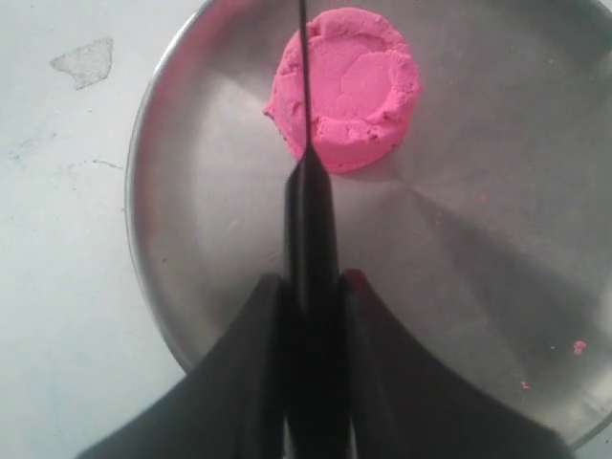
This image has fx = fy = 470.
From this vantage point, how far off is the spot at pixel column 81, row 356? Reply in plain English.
The distance from the camera to the spot at pixel column 81, row 356 comes out to 0.213m.
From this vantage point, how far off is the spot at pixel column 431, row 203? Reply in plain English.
The distance from the camera to the spot at pixel column 431, row 203 comes out to 0.226m.
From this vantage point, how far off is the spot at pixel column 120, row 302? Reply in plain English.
The distance from the camera to the spot at pixel column 120, row 302 comes out to 0.218m.
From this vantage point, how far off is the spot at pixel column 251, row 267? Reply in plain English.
The distance from the camera to the spot at pixel column 251, row 267 comes out to 0.220m.
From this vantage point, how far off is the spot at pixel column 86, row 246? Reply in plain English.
The distance from the camera to the spot at pixel column 86, row 246 comes out to 0.223m.
